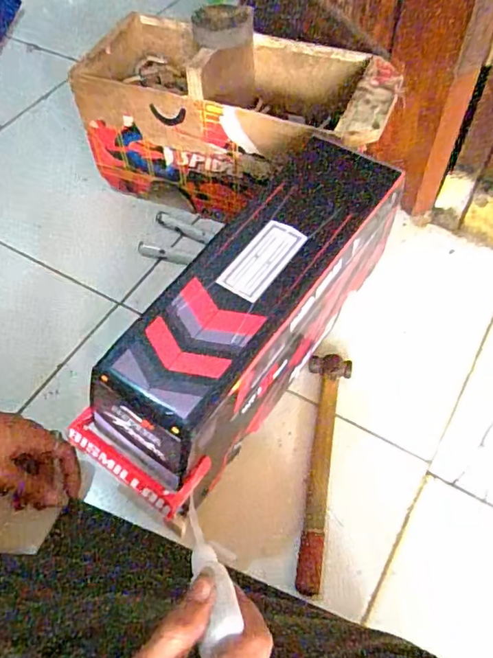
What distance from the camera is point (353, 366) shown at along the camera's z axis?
0.573 m

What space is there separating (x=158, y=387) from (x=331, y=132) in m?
0.323

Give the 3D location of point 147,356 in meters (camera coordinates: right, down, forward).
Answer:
(-0.077, 0.021, 0.407)

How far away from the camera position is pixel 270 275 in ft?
1.437

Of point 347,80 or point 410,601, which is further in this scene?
point 347,80

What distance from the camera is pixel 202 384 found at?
0.389m

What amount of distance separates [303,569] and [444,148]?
50.4 cm

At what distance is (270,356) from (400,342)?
236 millimetres

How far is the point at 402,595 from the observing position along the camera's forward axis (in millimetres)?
478

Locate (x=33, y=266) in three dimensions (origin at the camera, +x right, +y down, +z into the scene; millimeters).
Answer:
(-280, -83, 685)

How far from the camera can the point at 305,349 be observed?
507mm

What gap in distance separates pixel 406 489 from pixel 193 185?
444 millimetres

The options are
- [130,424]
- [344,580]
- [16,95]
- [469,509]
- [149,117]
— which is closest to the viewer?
[130,424]

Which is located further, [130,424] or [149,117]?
[149,117]

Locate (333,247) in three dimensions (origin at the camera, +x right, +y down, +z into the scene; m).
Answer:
(0.074, -0.069, 0.441)

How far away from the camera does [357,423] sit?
0.545 m

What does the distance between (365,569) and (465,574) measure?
10.2 cm

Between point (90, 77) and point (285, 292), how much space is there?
0.391 metres

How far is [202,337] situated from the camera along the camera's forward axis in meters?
0.409

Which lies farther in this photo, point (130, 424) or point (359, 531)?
point (359, 531)

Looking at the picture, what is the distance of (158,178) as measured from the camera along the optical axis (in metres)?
0.692

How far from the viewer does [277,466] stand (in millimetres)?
520

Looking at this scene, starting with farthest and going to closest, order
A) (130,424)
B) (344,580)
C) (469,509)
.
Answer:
(469,509)
(344,580)
(130,424)
